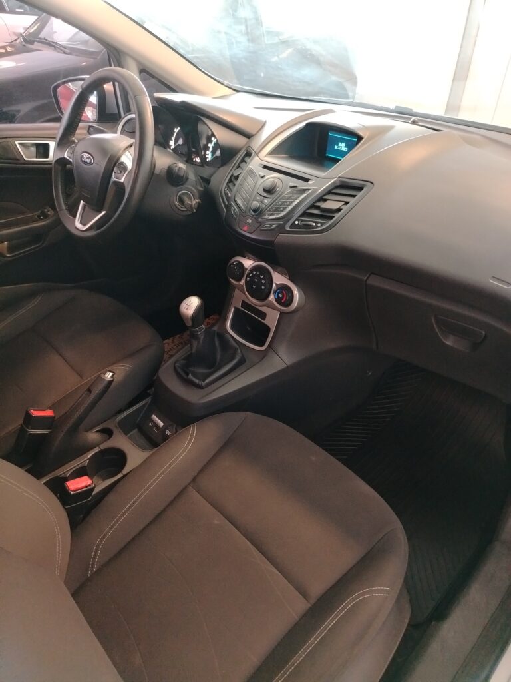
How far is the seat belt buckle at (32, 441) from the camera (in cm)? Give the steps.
Endpoints: (43, 409), (21, 467)
Physical size ≈ 12.2 cm
Size in pixels = sqrt((43 - 21)^2 + (467 - 409)^2) = 62 px
Focal length ≈ 470 px
Distance from the camera = focal length * physical size / size in pixels = 470 * 12.2 / 62 = 92.5 cm
